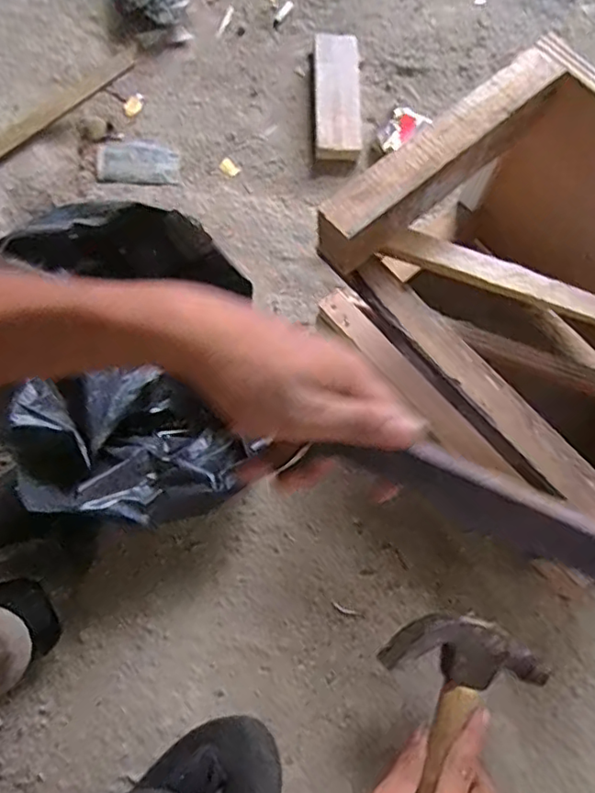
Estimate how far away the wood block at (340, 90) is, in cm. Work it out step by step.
Opposite edges: (336, 34), (338, 162)
True size: about 14.3 cm
Apparent size = sqrt((338 - 336)^2 + (162 - 34)^2) = 128 px
Focal length: about 580 px
Depth = focal length * true size / apparent size = 580 * 14.3 / 128 = 64.8 cm
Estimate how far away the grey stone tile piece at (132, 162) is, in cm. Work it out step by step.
Opposite edges: (95, 162), (180, 162)
True size: about 9.2 cm
Apparent size = 180 - 95 = 85 px
Depth = focal length * true size / apparent size = 580 * 9.2 / 85 = 62.8 cm
